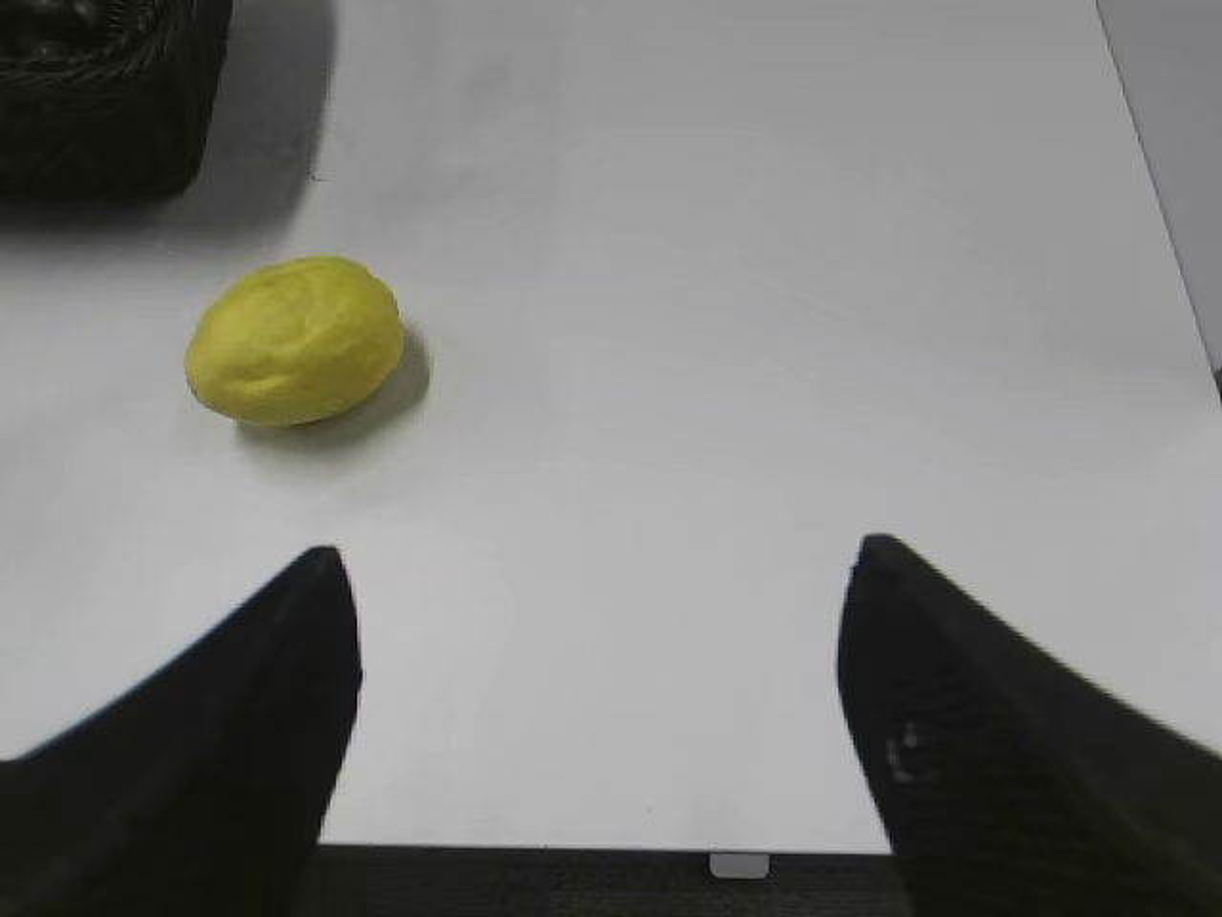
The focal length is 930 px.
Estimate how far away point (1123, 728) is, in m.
0.077
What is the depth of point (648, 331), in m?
0.414
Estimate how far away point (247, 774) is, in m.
0.088
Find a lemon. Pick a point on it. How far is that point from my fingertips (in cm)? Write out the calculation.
Where the fingertips would meet: pixel (606, 620), depth ≈ 12.1 cm
Lemon: pixel (296, 342), depth ≈ 34.0 cm
Ahead = object depth - fingertip depth = 34.0 - 12.1 = 21.9 cm
Right of the fingertips ≈ -11.4 cm
Down from the fingertips ≈ -5.5 cm
Straight-line distance = sqrt(ahead^2 + right^2 + down^2) = sqrt(21.9^2 + (-11.4)^2 + (-5.5)^2) = 25.3 cm
